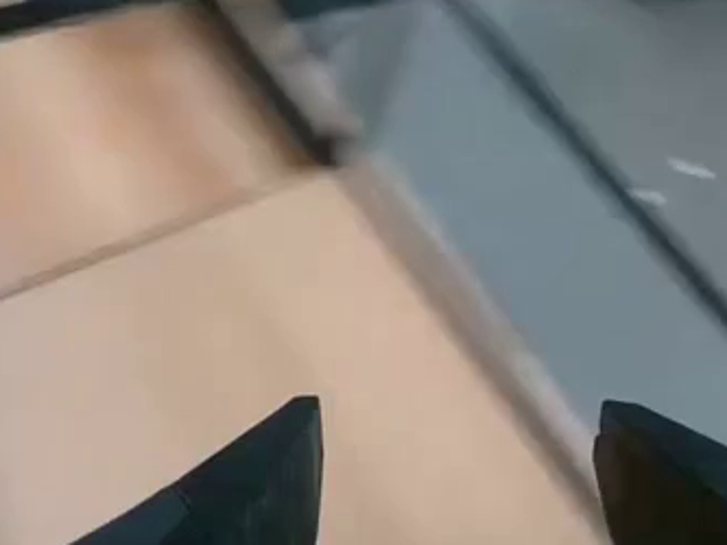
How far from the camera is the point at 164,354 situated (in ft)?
0.998

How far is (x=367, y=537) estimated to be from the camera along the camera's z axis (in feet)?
0.958

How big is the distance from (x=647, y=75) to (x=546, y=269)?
2.170 feet

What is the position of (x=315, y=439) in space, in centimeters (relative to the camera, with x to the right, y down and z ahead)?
(-0.6, 2.2, 9.4)

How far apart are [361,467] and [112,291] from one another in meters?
0.132

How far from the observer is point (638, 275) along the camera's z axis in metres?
1.380

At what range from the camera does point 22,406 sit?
28.2 cm

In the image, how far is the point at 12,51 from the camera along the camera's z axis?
0.417 m

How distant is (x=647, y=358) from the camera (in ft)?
4.219

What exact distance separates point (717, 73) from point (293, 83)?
1.626 meters

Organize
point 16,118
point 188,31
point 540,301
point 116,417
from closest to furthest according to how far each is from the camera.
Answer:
point 116,417
point 16,118
point 188,31
point 540,301

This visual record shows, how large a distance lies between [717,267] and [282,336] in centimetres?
134.0

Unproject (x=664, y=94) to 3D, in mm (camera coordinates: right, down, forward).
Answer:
(716, -421, 1651)

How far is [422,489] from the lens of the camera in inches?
12.01

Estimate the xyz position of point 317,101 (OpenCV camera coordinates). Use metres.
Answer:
(-0.026, -0.102, 0.429)

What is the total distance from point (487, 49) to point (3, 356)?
4.916 feet

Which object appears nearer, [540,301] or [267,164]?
[267,164]

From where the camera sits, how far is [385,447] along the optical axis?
0.309 metres

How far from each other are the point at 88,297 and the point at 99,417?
5.3 centimetres

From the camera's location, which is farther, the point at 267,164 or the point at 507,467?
the point at 267,164

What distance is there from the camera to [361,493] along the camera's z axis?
298 millimetres

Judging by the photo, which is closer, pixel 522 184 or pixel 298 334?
pixel 298 334

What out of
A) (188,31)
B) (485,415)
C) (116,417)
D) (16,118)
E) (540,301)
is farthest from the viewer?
(540,301)
